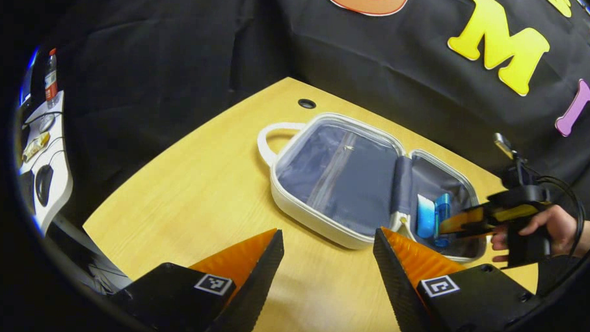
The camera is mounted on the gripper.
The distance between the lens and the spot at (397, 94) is 53.8 centimetres.
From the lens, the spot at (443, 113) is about 50.5 centimetres away.
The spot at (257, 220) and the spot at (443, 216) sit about 32.3 centimetres from each other.
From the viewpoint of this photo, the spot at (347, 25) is 45.2 centimetres away.
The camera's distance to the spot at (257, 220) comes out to 28.4 centimetres.
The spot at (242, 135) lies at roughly 38.8 centimetres from the camera.
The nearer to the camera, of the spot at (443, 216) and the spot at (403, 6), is the spot at (443, 216).
